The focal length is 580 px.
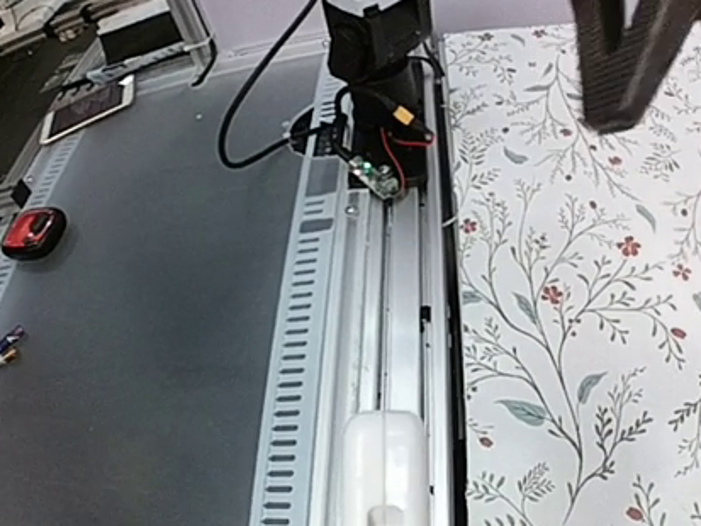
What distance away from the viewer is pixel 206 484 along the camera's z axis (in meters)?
0.37

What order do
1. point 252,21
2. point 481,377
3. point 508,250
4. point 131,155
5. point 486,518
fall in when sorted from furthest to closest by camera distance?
1. point 252,21
2. point 131,155
3. point 508,250
4. point 481,377
5. point 486,518

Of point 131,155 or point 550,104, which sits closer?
point 550,104

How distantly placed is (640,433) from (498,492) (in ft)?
0.32

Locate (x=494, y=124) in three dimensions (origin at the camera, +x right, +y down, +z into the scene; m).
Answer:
(0.135, -0.132, 0.528)

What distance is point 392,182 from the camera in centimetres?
48.9

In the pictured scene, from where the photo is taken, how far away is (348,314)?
1.402 ft

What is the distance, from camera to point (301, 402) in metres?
0.39

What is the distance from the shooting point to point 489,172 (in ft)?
1.60

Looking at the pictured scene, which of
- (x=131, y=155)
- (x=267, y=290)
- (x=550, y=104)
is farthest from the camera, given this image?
(x=131, y=155)

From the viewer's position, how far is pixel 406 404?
14.69 inches

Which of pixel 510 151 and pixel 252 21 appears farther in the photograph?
pixel 252 21

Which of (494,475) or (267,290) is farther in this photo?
(267,290)

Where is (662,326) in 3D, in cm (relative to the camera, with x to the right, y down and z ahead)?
(21.6, 4.2, 36.0)

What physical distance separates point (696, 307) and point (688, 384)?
62 millimetres

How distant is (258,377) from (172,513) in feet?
0.38

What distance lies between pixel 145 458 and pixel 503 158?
1.261 ft

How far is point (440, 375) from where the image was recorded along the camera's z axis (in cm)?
38.0

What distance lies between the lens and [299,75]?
0.66 m

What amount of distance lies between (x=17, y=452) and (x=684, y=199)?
23.54 inches

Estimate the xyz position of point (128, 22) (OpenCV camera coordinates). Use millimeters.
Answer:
(-351, -379, 818)

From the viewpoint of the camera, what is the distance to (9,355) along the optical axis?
483 millimetres

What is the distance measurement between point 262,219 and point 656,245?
0.33 m
